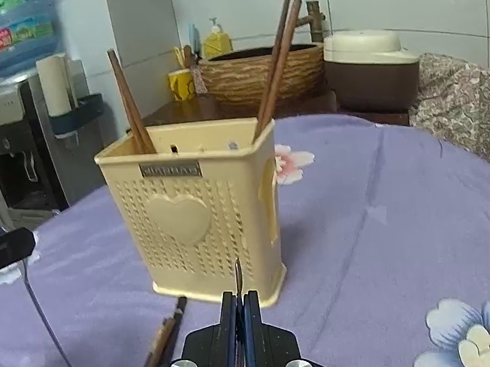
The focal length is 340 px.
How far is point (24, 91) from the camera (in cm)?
75.9
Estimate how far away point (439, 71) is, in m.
0.742
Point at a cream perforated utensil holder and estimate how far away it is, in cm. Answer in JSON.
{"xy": [199, 205], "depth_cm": 25.8}
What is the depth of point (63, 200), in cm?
96.3
